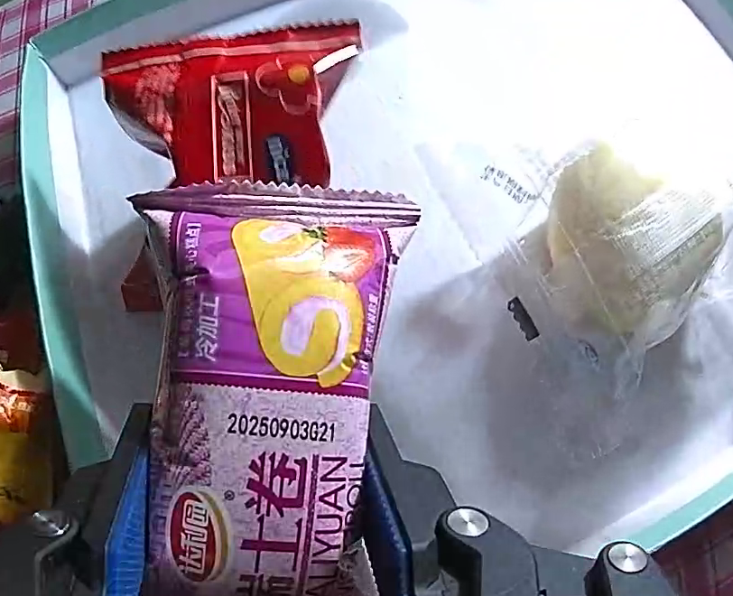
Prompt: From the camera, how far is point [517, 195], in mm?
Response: 173 mm

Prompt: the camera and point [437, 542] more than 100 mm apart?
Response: no

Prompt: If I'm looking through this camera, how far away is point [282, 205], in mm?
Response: 111 mm

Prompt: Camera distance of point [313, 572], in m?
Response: 0.093 m

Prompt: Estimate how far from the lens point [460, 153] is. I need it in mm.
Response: 178 mm

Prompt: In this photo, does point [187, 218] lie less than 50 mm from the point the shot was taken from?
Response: no

